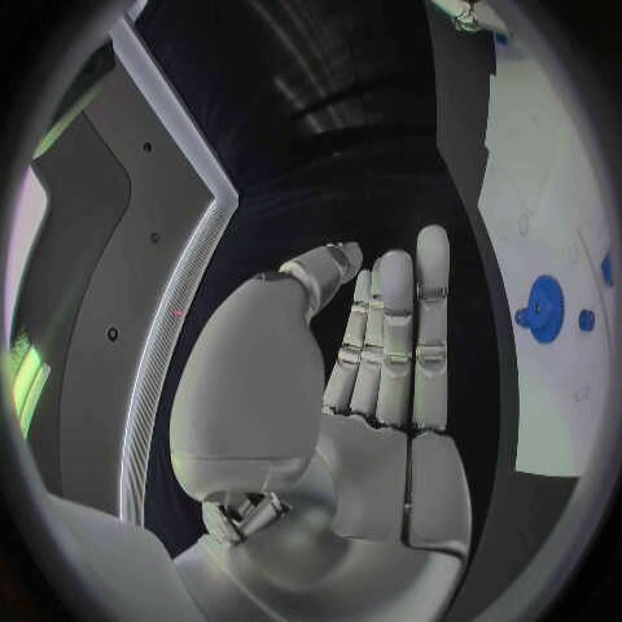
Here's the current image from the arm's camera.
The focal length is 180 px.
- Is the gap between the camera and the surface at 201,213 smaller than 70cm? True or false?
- False
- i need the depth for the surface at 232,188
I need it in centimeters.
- About 158.6cm.
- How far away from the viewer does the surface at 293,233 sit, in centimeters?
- Maybe 95.5cm.
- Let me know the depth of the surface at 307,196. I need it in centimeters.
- It's roughly 100.4cm from the lens.
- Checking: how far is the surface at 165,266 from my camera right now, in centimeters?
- Estimated at 108.6cm.
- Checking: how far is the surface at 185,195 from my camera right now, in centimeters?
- I'd estimate 121.2cm.
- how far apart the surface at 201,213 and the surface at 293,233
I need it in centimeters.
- That's roughly 108.0cm.
